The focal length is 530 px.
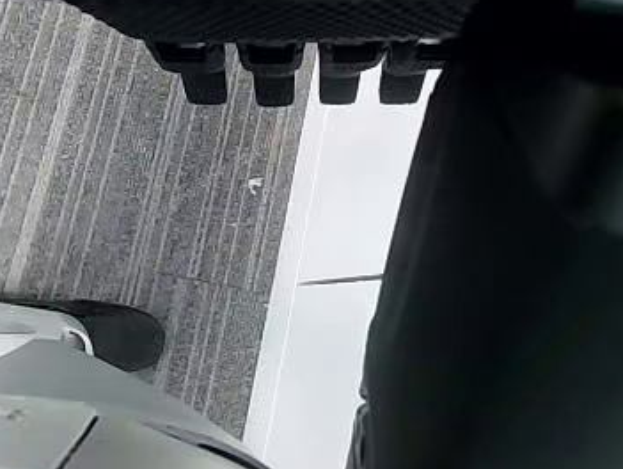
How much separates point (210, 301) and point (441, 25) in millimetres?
582

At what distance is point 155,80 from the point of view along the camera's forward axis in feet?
2.03

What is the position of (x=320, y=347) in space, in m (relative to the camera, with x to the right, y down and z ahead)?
(0.007, 0.097, 0.468)

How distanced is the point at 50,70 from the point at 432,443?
642mm

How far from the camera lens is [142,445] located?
0.07 metres

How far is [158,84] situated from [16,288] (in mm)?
278

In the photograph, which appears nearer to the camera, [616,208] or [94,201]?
[616,208]

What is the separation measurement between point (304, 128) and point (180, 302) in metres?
0.26

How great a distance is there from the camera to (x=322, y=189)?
559 millimetres

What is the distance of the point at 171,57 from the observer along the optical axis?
13.9cm

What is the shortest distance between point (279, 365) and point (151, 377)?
0.15m

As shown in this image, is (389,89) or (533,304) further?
(389,89)

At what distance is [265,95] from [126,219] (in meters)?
0.44

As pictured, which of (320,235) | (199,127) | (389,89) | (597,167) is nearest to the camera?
(597,167)

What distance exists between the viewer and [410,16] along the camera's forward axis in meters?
0.06

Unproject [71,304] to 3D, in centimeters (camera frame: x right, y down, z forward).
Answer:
(-25.6, 7.4, 56.1)

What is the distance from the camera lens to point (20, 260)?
0.56m

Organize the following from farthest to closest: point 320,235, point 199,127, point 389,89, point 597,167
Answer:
point 199,127 > point 320,235 > point 389,89 > point 597,167

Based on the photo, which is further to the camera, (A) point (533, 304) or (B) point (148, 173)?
(B) point (148, 173)

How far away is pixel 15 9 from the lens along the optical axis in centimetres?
57.4

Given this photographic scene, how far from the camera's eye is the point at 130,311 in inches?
22.43

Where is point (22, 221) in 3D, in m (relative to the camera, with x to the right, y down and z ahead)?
(-0.312, -0.015, 0.560)

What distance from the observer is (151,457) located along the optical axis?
0.208 ft
